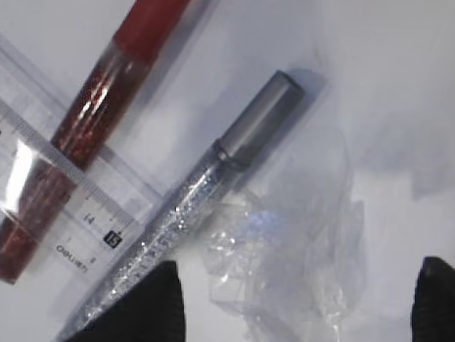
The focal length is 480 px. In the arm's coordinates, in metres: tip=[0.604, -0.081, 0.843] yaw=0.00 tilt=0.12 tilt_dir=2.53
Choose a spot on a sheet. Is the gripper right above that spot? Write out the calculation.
Sheet: at (280, 250)
Going straight down, the gripper lands at: (306, 197)
Gap right in the image ≈ -0.010 m
Gap up in the image ≈ -0.021 m
Image right, in the arm's axes = (cos(yaw), sin(yaw)) = (cos(0.00), sin(0.00)) = (1.000, 0.000)
Image up, in the arm's axes = (-sin(yaw), cos(yaw)) = (0.000, 1.000)
Move = gap right · image right + gap up · image up = -0.010 · (1.000, 0.000) + (-0.021) · (0.000, 1.000) = (-0.010, -0.021) m
New position = tip + move = (0.604, -0.081) + (-0.010, -0.021) = (0.594, -0.102) m
Length of the move = √((-0.010)² + (-0.021)²) = 0.023 m
Lined up (within 0.02 m)? 0.023 ≥ 0.02, so no
